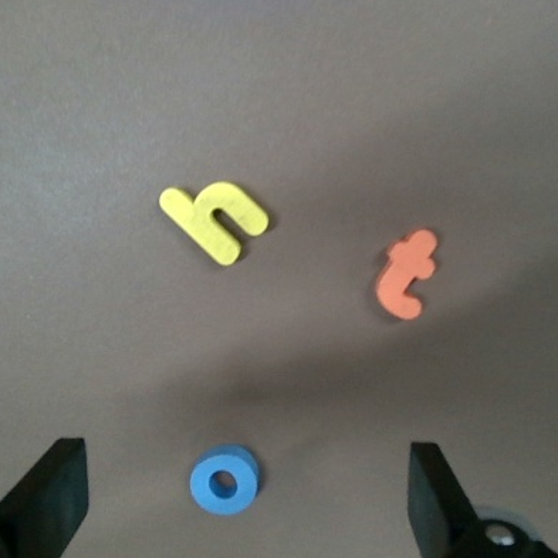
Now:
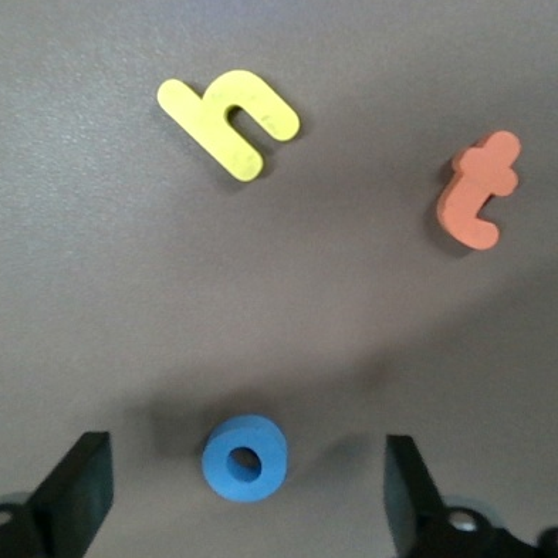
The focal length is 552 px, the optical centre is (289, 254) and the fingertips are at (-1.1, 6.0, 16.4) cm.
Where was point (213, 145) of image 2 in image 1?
[201, 237]
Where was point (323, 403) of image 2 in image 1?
[287, 433]
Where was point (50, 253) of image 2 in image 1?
[71, 315]
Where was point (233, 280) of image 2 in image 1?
[217, 338]
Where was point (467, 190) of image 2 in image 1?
[397, 274]
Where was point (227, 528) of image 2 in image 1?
[210, 535]
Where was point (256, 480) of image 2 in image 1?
[232, 496]
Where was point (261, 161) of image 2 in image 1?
[238, 249]
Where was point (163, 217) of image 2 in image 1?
[162, 290]
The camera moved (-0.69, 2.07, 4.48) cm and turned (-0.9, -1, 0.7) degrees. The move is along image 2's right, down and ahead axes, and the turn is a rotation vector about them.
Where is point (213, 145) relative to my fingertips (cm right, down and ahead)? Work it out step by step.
In image 1: (201, 237)
Lens distortion: small
Corrected for the turn = (201, 237) rotated by (0.9, 1, -0.7) degrees = (211, 229)
Shift in y = 229 - 145 = 84 px
Pixels from centre = 229 - 254 = -25 px
Depth = (focal length × move down - pixels from centre × move ahead) / shift = (552 × 2.07 - (-25) × 4.48) / 84 = (1142.64 - (-112)) / 84 = 1254.64 / 84 = 14.9 cm
Right of the camera = (x - centre x) × depth / focal length = (213 - 289) × 14.9 / 552 = -2.1 cm
Down from the camera = (y - centre y) × depth / focal length = (145 - 254) × 14.9 / 552 = -2.9 cm
Offset = (right, down, depth) - fingertips = (-2.1, -2.9, 14.9) - (-1.1, 6.0, 16.4) = (-1.0, -8.9, -1.5) cm
Would closing now pinch that exact spot? no
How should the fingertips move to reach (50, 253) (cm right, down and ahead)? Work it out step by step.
In image 1: (71, 315)
Lens distortion: small
Corrected for the turn = (71, 315) rotated by (0.9, 1, -0.7) degrees = (83, 308)
Shift in y = 308 - 253 = 55 px
Pixels from centre = 308 - 254 = 54 px
Depth = (focal length × move down - pixels from centre × move ahead) / shift = (552 × 2.07 - 54 × 4.48) / 55 = (1142.64 - 241.92) / 55 = 900.72 / 55 = 16.4 cm
Right of the camera = (x - centre x) × depth / focal length = (50 - 289) × 16.4 / 552 = -7.1 cm
Down from the camera = (y - centre y) × depth / focal length = (253 - 254) × 16.4 / 552 = 0.0 cm
Offset = (right, down, depth) - fingertips = (-7.1, 0.0, 16.4) - (-1.1, 6.0, 16.4) = (-6.0, -6.0, 0.0) cm
Would closing now pinch that exact spot? no
